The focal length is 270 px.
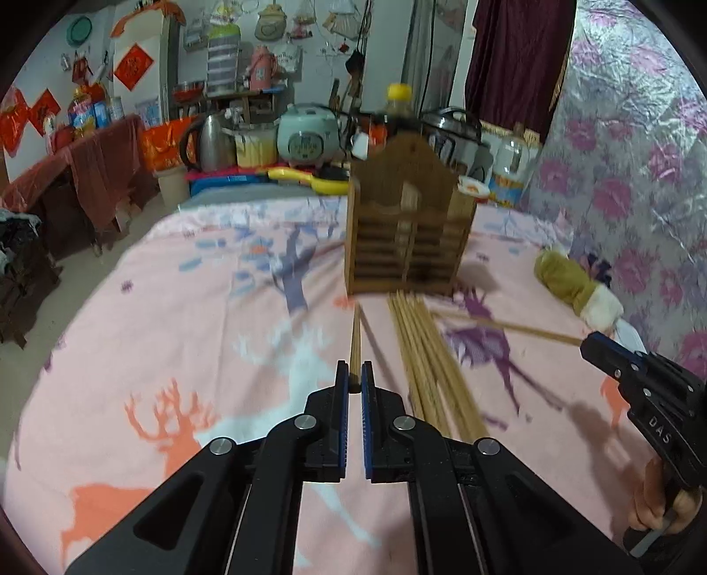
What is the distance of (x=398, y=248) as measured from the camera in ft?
1.013

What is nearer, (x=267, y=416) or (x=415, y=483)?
(x=415, y=483)

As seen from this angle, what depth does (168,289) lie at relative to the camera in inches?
12.28

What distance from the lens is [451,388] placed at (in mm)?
242

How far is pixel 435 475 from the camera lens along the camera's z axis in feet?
0.177

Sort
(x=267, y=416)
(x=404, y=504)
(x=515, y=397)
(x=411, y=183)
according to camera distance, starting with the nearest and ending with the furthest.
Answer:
1. (x=404, y=504)
2. (x=267, y=416)
3. (x=515, y=397)
4. (x=411, y=183)

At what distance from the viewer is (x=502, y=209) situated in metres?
0.633

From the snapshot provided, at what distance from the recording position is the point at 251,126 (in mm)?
743

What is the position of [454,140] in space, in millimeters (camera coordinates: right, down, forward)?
(344, -557, 780)

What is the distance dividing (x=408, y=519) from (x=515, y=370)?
0.200m

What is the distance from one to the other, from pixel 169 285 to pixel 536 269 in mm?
607

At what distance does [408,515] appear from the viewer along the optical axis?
0.495 ft

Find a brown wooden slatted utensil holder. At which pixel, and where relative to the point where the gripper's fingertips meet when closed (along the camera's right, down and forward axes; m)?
(409, 221), offset (0.060, -0.122, 0.157)

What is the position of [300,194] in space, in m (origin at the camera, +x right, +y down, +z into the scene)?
(-0.139, -0.272, 0.650)

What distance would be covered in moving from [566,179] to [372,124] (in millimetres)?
610

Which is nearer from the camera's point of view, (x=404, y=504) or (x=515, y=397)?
(x=404, y=504)

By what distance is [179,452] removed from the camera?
16.1cm

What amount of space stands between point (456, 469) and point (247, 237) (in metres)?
0.459
